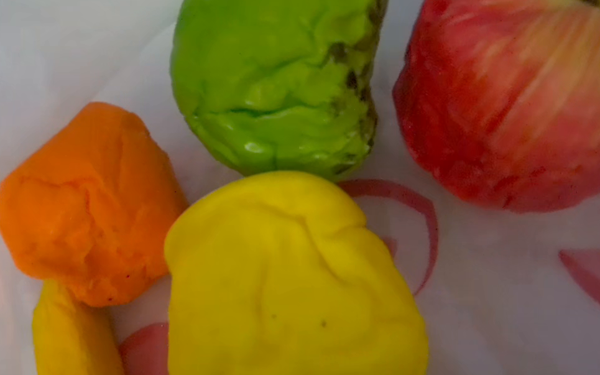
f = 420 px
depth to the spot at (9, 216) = 0.120 m
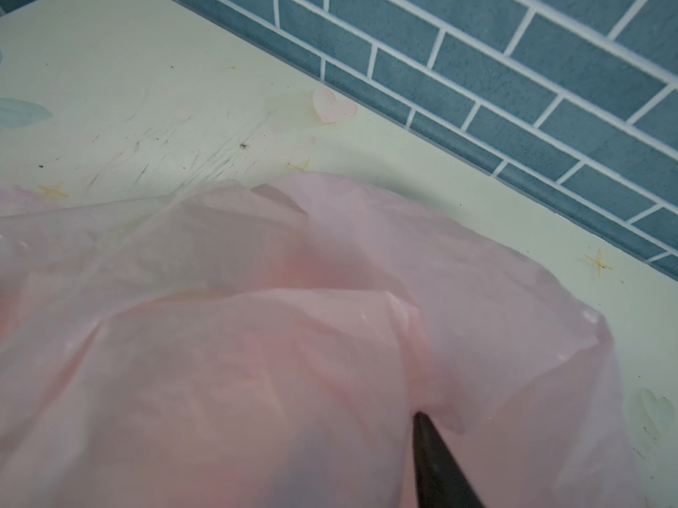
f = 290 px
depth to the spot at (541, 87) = 0.264 m
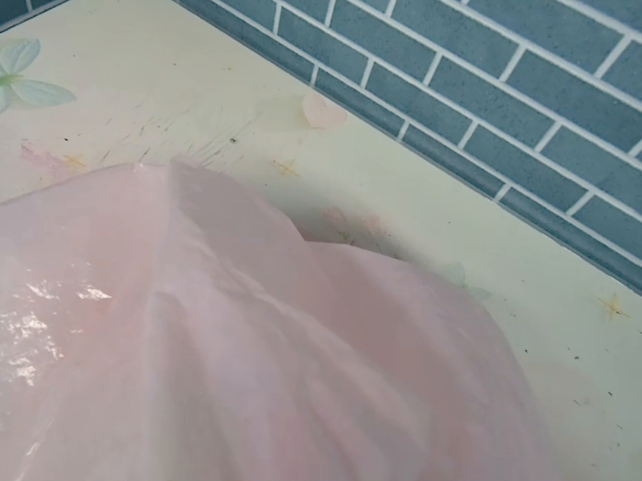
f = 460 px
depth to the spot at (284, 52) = 0.580 m
